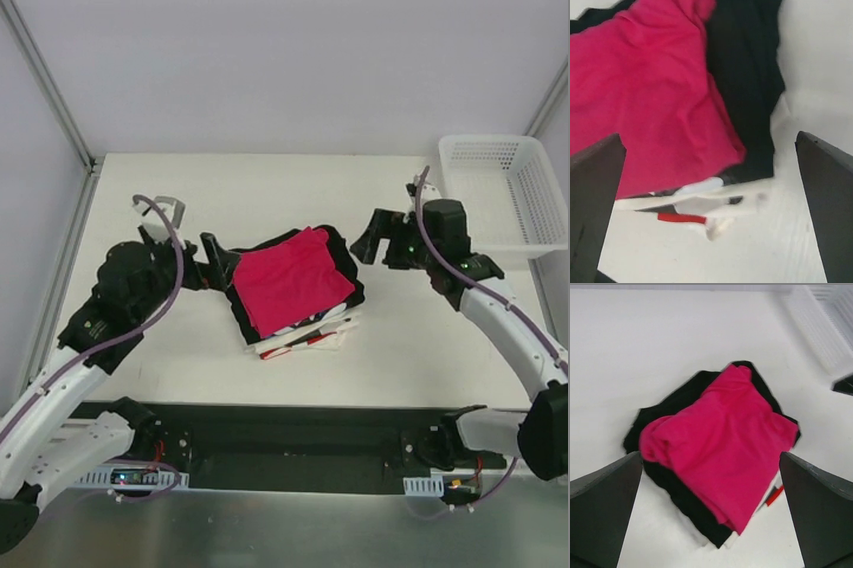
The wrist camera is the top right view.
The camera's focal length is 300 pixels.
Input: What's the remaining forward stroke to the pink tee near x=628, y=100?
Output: approx. 10.5 cm
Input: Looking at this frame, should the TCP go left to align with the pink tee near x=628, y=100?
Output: yes
